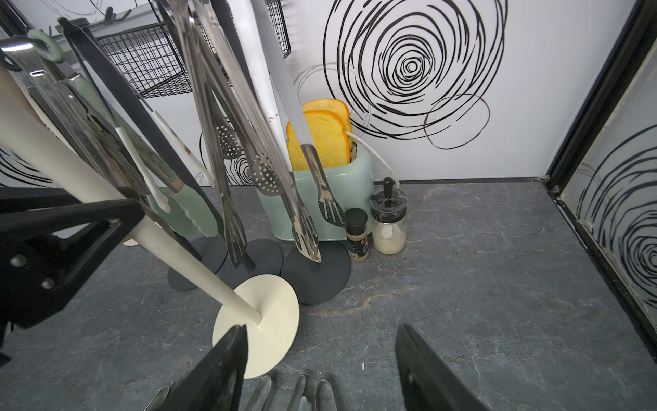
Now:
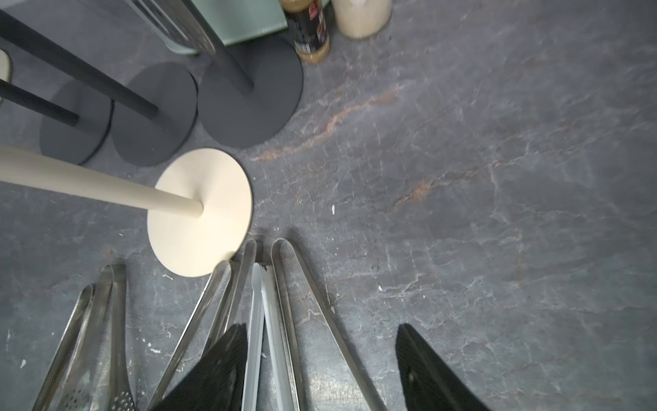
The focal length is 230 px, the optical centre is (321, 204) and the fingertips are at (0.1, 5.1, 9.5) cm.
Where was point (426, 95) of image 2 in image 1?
[427, 297]
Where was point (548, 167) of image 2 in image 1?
[513, 368]
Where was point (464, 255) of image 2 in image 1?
out of view
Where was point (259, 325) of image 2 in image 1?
out of view
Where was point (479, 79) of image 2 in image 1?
[460, 295]
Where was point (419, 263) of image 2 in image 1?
out of view
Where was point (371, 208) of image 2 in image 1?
[391, 372]
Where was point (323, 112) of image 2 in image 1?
[361, 293]
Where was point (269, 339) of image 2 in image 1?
out of view
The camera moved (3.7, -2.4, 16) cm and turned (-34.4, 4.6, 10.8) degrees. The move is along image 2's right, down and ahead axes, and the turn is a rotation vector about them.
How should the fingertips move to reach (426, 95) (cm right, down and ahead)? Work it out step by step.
Same point in image 1: (427, 297)
Lens distortion: small, but non-square pixels can throw off triangulation
Depth ≈ 23.3 cm
Right of the camera ≈ 10.7 cm
Down from the camera ≈ -10.4 cm
From the fingertips = (right, down, depth) - fingertips = (10.7, -10.4, 23.3) - (0.1, 5.1, 9.5) = (10.6, -15.5, 13.8) cm
Would closing now pinch that exact spot? no
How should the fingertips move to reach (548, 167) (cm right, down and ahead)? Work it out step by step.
Same point in image 1: (513, 368)
Lens distortion: small
With the camera's turn undone = (513, 368) rotated by (34.4, -4.6, -10.8) degrees = (468, 177)
Disparity in x = 468 - 548 = -80 px
Pixels from centre = 468 - 321 = 147 px
Depth = (focal length * move right - pixels from centre * move ahead) / disparity = (230 * 3.7 - 147 * 16) / (-80) = (851 - 2352) / (-80) = -1501 / (-80) = 18.8 cm
Right of the camera ≈ 18.6 cm
Down from the camera ≈ -2.8 cm
From the fingertips = (right, down, depth) - fingertips = (18.6, -2.8, 18.8) - (0.1, 5.1, 9.5) = (18.5, -7.9, 9.3) cm
Would closing now pinch that exact spot? no
